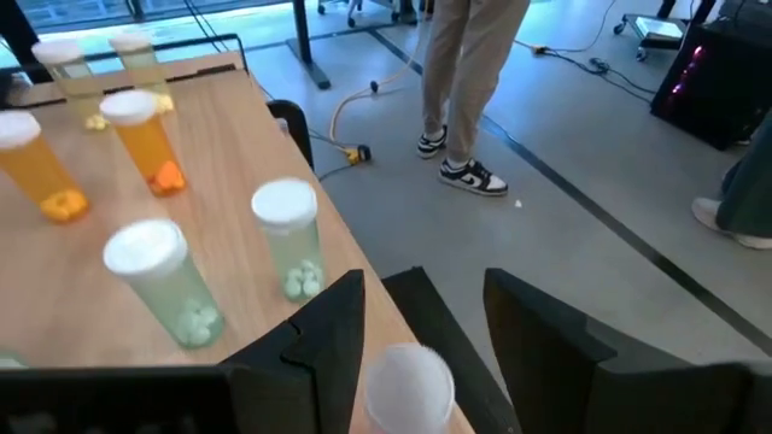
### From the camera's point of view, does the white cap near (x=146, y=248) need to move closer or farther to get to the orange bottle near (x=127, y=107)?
Farther

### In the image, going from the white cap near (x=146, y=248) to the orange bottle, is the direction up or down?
Up

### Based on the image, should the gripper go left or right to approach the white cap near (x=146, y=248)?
Left

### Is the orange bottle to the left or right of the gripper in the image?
Left

